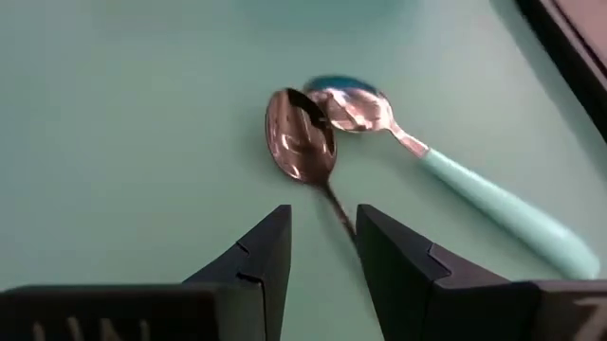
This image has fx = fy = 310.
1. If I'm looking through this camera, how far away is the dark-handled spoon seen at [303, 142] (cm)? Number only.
16.6
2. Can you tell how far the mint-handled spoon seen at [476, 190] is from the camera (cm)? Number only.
17.4
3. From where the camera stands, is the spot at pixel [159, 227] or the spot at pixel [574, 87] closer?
spot at pixel [159, 227]
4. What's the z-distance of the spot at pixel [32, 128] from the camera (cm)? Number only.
17.2
